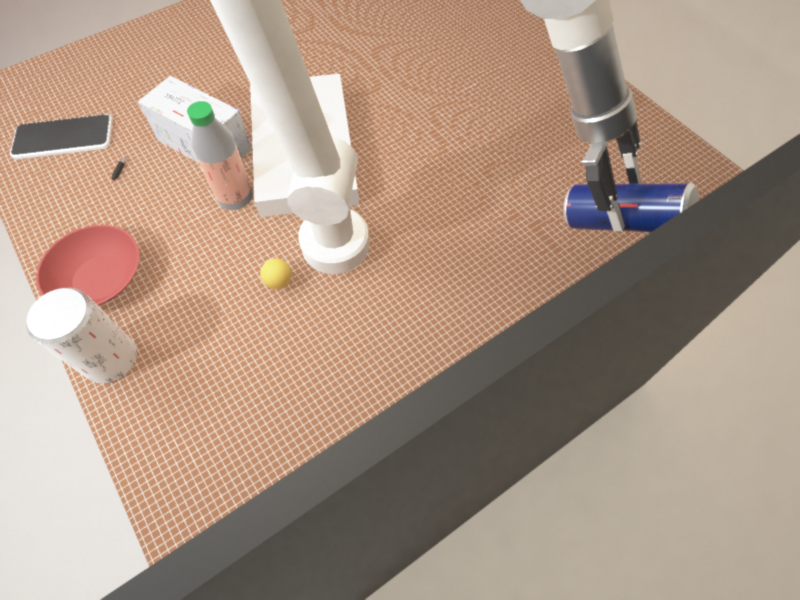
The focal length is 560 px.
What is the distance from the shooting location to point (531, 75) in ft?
3.04

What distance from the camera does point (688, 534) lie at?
3.895 ft

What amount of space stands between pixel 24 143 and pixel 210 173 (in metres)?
0.35

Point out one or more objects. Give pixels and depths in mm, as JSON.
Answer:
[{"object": "phone", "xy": [62, 136], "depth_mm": 855}, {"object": "bowl", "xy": [90, 263], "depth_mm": 747}]

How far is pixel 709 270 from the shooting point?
469mm

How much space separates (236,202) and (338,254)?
0.601 feet

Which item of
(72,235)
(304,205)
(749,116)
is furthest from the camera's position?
(749,116)

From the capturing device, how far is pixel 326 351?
687mm

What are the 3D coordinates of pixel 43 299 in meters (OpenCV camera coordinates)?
(-0.375, -0.001, 0.585)

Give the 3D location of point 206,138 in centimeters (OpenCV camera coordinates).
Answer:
(-23.8, -19.9, 68.4)

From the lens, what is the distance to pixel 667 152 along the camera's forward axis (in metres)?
0.84

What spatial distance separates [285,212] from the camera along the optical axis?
786 mm

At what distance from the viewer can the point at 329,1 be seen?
1029 millimetres

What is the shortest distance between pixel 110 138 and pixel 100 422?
459mm

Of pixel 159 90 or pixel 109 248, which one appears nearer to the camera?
pixel 109 248

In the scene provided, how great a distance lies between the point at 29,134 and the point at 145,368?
18.30 inches

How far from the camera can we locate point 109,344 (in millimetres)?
621

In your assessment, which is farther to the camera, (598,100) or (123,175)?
(123,175)
